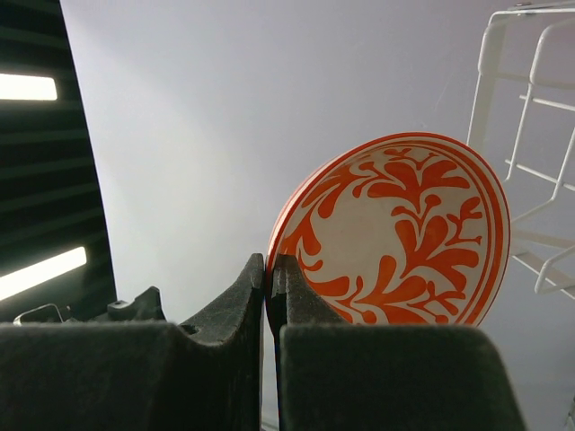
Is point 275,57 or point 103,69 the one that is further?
point 103,69

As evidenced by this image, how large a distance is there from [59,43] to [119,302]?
6.534 ft

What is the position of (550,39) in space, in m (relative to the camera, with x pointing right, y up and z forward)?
(0.290, 0.198, 0.389)

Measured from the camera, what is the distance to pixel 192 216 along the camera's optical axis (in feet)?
2.24

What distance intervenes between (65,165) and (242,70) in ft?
6.16

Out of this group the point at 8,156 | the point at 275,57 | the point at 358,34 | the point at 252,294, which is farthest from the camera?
the point at 8,156

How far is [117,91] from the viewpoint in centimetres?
66.4

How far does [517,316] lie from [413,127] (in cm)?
30.6

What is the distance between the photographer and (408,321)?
0.590ft

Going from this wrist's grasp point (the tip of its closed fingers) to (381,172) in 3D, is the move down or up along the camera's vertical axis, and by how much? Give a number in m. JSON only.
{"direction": "up", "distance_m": 0.039}

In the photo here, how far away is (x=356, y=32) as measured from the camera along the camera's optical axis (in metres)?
0.47

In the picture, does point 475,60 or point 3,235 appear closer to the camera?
point 475,60

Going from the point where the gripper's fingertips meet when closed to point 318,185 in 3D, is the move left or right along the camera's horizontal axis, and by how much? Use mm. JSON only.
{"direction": "right", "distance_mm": 19}

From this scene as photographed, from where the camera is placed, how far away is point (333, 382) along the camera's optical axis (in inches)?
1.23

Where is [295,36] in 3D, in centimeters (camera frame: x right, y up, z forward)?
(0.8, 25.7, 50.0)

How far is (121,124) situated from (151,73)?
0.13 m

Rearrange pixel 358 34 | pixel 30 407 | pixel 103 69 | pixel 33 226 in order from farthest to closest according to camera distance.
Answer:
pixel 33 226
pixel 103 69
pixel 358 34
pixel 30 407

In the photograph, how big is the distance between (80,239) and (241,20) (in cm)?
208.4

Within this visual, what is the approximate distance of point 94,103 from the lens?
0.70m

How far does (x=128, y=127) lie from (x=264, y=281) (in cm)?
67.6

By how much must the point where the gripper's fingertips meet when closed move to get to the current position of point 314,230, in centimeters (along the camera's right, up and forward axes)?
(1.8, 1.2, 1.4)

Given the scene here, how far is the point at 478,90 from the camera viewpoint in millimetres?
248

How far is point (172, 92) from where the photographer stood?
61.2 centimetres

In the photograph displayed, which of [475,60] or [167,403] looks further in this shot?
[475,60]

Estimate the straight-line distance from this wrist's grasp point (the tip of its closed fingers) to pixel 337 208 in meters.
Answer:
0.04

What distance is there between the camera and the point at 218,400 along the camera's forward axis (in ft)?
0.17

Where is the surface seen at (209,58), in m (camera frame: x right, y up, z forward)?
(-0.127, 0.254, 0.564)
